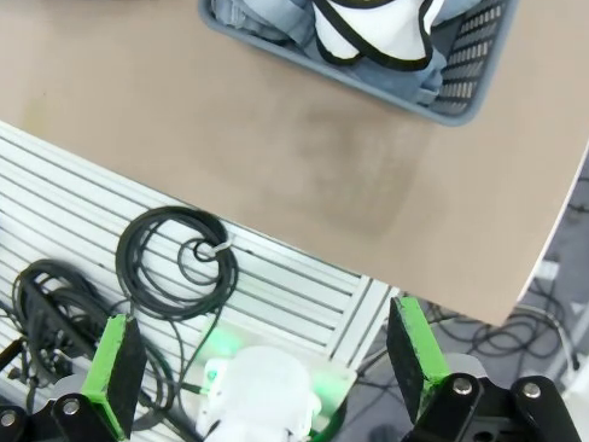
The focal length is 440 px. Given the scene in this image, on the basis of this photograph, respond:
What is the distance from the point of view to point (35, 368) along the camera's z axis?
2.101 feet

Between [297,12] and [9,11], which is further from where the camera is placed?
[9,11]

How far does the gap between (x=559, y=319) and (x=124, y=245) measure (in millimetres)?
1469

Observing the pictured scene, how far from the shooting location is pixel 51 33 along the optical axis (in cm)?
41.8

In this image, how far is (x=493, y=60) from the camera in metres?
0.286

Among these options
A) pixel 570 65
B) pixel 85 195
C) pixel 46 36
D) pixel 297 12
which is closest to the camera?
pixel 297 12

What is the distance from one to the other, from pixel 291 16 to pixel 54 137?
31.7 centimetres

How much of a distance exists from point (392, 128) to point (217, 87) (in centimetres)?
18.0

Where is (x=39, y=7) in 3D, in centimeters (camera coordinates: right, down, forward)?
(-30.0, -24.9, 41.1)

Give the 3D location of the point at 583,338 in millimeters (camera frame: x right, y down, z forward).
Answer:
(1100, 455, 1375)

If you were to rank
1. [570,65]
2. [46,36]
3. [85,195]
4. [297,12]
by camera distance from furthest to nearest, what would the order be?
1. [85,195]
2. [46,36]
3. [570,65]
4. [297,12]

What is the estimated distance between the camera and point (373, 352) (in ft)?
4.867

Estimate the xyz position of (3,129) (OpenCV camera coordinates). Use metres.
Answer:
(-0.472, -0.144, 0.590)

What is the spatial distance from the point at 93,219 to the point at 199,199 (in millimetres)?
262

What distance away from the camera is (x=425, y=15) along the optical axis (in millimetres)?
276

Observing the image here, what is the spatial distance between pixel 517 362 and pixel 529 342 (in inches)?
3.56

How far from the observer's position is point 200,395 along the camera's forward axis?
604mm

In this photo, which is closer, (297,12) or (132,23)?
(297,12)

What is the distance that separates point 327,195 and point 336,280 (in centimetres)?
20.2

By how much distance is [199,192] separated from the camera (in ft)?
1.476

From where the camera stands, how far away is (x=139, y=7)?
408mm

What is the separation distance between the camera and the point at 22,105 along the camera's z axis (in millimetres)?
439

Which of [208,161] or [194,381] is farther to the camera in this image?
[194,381]
